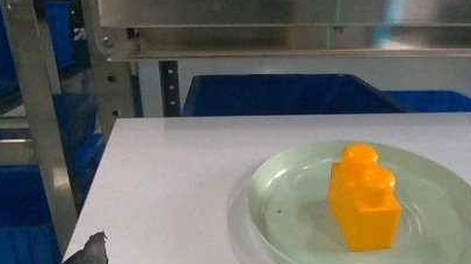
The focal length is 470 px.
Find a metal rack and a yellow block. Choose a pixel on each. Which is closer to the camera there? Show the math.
Metal rack: at (35, 58), depth ≈ 54.4 cm
Yellow block: at (362, 197), depth ≈ 32.1 cm
Comparison: 32.1 < 54.4
Answer: yellow block
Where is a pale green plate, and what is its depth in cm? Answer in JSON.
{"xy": [444, 256], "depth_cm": 33.1}
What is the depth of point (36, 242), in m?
0.848
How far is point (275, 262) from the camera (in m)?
0.327
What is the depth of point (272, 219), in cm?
35.8
